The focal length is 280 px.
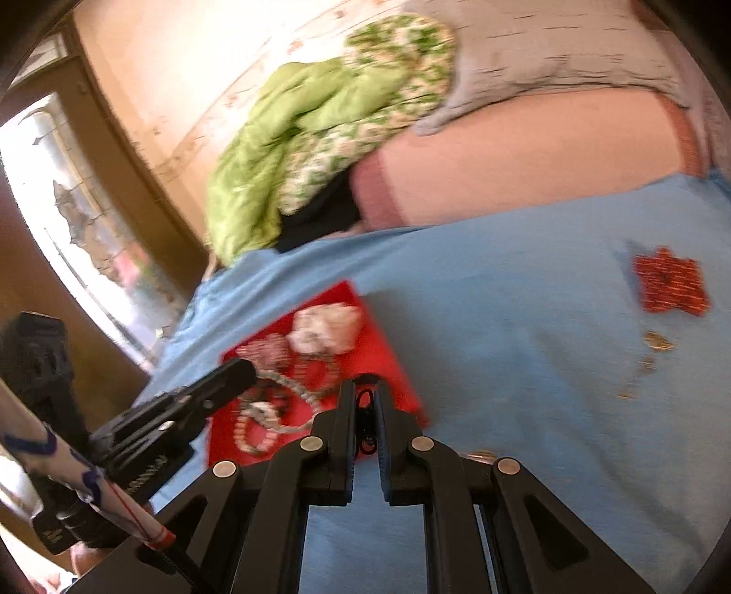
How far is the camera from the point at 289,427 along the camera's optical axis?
27.4 cm

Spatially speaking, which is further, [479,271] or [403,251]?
[403,251]

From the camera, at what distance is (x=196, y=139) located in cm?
81.2

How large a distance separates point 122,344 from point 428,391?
108.9 centimetres

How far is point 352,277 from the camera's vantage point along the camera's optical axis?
1.514 feet

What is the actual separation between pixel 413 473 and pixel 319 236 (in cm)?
61.9

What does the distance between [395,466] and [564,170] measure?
514mm

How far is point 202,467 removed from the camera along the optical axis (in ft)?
0.92

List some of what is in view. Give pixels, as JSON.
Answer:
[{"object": "black cord", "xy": [364, 411]}]

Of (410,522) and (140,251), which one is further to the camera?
(140,251)

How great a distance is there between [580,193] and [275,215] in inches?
27.03

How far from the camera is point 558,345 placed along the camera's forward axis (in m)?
0.20

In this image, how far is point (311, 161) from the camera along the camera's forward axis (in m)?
0.53

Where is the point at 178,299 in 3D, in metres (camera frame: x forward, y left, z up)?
(1.007, 0.769, 0.064)

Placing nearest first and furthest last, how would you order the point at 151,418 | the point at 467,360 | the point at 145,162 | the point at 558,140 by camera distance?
the point at 151,418
the point at 467,360
the point at 558,140
the point at 145,162

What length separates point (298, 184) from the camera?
0.57 meters

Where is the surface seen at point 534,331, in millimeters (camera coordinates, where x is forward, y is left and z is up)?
(226, -163, -15)

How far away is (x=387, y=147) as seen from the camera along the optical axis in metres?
0.47
